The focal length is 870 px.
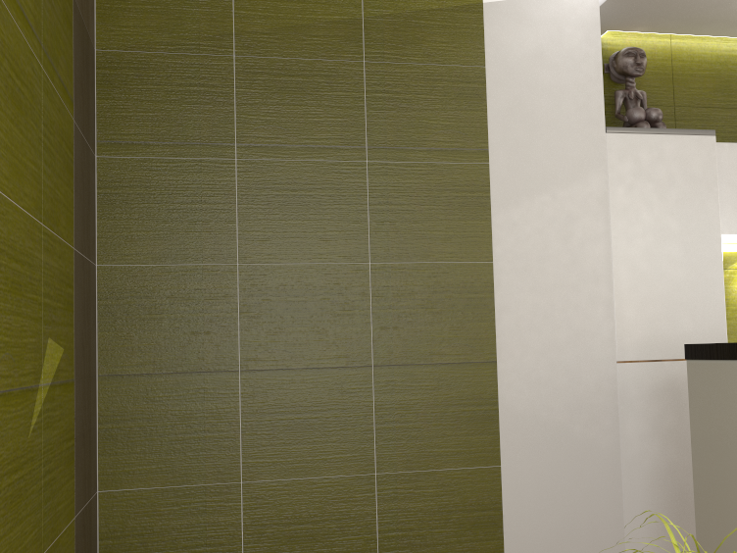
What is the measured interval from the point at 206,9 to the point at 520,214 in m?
1.51

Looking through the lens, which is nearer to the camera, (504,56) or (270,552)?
(270,552)

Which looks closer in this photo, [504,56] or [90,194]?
[90,194]

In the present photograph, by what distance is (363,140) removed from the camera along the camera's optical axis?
11.6ft

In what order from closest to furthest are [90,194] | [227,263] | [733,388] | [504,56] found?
[733,388] → [90,194] → [227,263] → [504,56]

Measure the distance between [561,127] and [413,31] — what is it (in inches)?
29.5

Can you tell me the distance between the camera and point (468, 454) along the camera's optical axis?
11.5ft

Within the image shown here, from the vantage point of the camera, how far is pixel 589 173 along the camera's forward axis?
12.2ft

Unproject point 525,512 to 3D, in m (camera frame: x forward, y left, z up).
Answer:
(3.52, -0.64, -0.97)

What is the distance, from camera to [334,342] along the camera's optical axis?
3.45 m

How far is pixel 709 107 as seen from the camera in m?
4.36

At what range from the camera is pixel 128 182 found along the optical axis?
3371 millimetres

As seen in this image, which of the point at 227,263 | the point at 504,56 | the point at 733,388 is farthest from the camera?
the point at 504,56

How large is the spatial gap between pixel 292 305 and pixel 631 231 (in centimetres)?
150

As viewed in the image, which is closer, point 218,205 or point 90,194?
point 90,194

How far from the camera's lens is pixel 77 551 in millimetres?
2775

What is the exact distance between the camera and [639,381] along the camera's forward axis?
3.67 meters

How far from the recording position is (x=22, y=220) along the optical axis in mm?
2047

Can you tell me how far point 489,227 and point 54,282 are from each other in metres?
1.81

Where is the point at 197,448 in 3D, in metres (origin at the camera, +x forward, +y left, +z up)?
(3.32, 0.65, -0.65)

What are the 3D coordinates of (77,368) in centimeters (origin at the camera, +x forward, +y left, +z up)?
(284, 93, -29)

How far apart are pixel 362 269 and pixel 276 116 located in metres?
0.70

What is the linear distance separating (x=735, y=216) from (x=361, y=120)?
182 centimetres
